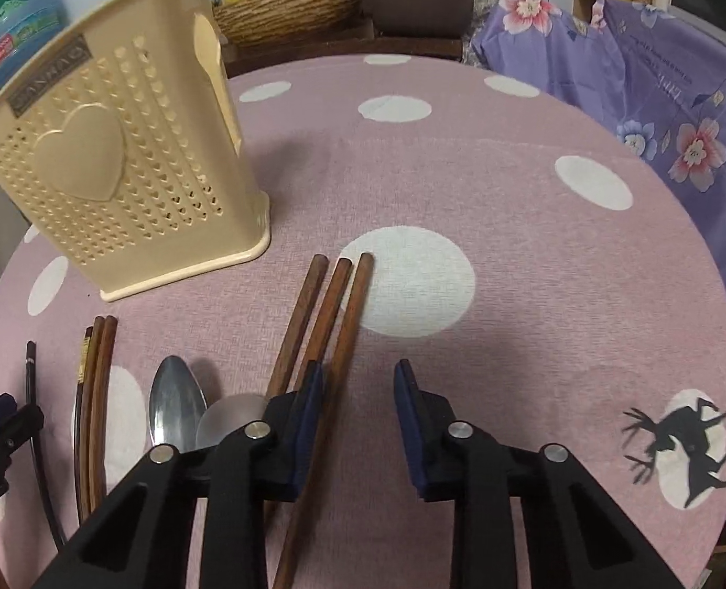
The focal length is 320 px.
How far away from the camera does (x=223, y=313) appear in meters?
0.157

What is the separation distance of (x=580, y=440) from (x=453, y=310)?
0.086 meters

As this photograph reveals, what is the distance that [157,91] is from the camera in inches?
3.38

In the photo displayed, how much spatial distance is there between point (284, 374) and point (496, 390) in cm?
9.0

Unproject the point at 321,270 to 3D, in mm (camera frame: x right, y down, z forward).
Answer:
(-21, -12, 162)

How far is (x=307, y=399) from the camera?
95mm

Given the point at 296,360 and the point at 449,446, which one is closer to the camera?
the point at 449,446

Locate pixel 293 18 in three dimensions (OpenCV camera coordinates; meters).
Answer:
(-0.146, -0.588, 0.485)

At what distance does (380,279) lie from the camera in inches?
6.30

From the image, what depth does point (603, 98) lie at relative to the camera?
0.448m

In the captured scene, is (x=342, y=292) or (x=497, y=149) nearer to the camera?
(x=342, y=292)

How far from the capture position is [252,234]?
0.555ft

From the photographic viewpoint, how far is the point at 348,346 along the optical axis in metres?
0.137

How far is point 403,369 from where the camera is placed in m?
0.112

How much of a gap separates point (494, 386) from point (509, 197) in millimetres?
125

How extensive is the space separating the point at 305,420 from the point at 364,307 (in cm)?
7.3

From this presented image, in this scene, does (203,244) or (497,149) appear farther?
(497,149)

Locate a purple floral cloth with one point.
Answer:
(672, 81)

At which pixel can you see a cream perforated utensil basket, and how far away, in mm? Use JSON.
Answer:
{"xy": [121, 170], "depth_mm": 107}
